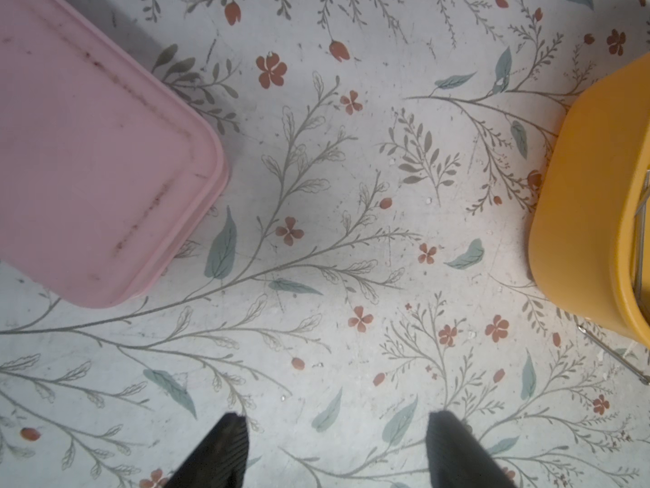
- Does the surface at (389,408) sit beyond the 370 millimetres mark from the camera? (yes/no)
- No.
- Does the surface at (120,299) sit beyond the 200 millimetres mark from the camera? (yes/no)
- No.
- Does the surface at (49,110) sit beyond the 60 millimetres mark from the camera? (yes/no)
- Yes.
